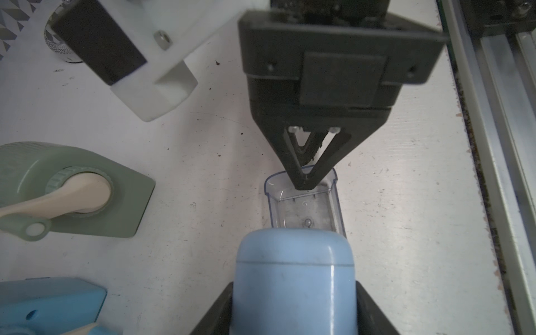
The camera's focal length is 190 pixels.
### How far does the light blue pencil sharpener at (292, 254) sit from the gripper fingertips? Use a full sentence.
Right now, the light blue pencil sharpener at (292, 254) is 3.3 cm from the gripper tips.

